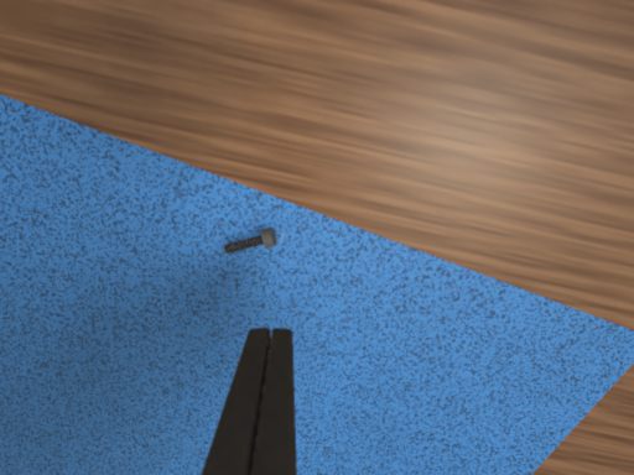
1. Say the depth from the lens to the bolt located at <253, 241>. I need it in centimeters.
13.2 cm
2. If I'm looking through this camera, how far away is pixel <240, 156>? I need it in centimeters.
12.6 cm
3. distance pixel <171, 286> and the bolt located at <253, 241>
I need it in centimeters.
4.6 cm
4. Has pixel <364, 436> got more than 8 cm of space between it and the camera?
Yes
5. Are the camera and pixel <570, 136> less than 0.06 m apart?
No
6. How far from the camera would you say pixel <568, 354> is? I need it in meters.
0.148 m
